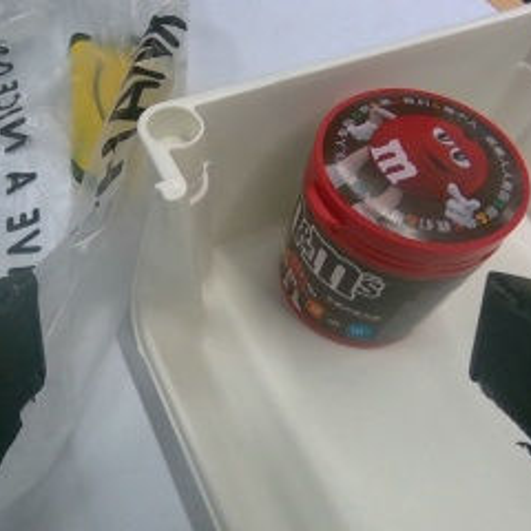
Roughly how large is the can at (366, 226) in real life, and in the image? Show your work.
Real size: about 9.0 cm
Opposite edges: (291, 302), (479, 115)
Apparent size = sqrt((479 - 291)^2 + (302 - 115)^2) = 265 px
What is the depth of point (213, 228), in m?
0.19
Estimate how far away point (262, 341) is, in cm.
18.9
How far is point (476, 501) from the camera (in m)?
0.16
